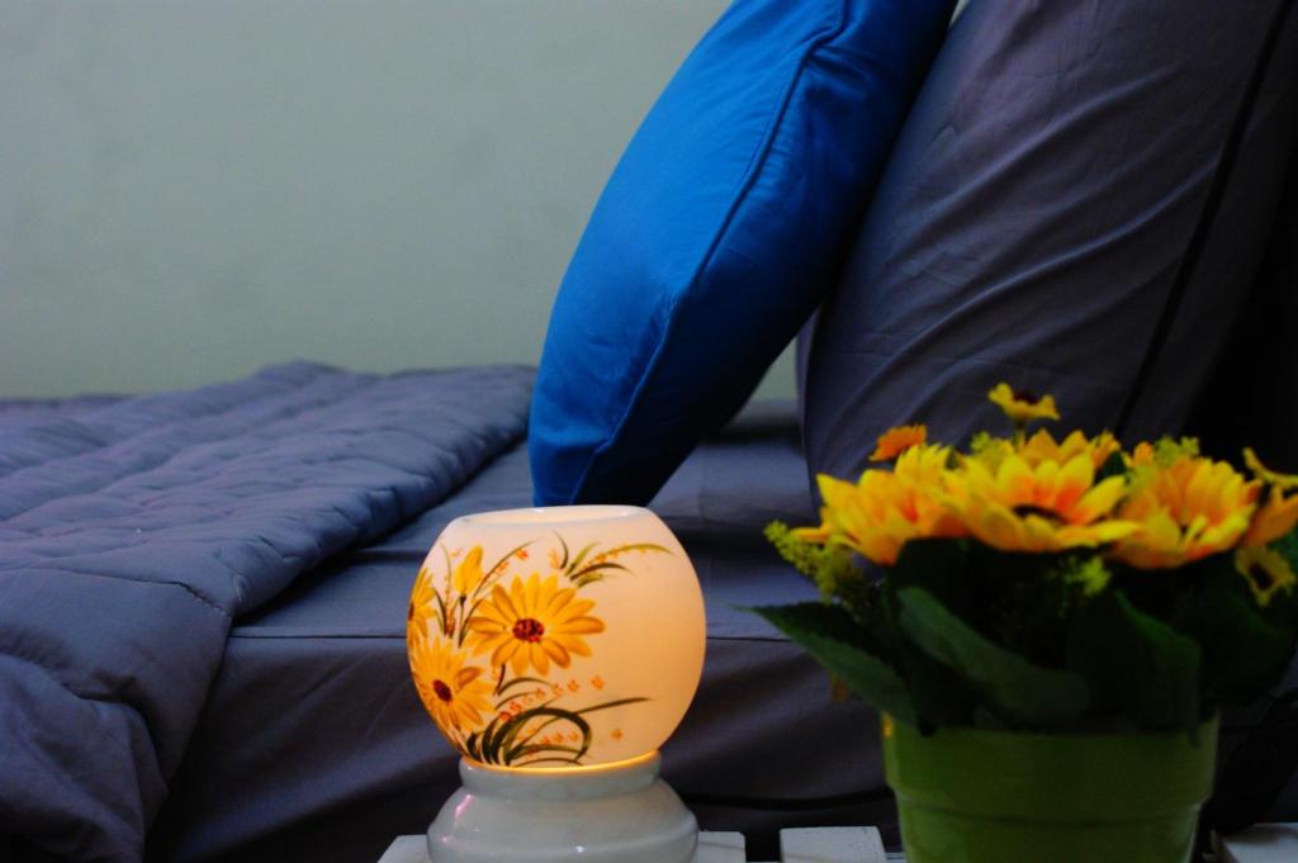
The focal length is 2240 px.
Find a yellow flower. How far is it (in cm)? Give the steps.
Location: (1036, 503)
Endpoints: (944, 497), (1133, 526)
Span in pixels = √((1133 − 944)² + (526 − 497)²) = 191 px
Real span ≈ 6.4 cm
Depth = focal length × real span ÷ span in pixels = 2240 × 6.4 ÷ 191 = 75.1 cm
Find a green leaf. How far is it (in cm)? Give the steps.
Location: (991, 665)
Endpoints: (898, 597), (1075, 717)
Span in pixels = √((1075 − 898)² + (717 − 597)²) = 214 px
Real span ≈ 7.2 cm
Depth = focal length × real span ÷ span in pixels = 2240 × 7.2 ÷ 214 = 75.4 cm
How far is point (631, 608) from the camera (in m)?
0.908
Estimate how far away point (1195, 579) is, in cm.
78.1
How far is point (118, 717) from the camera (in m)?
1.034
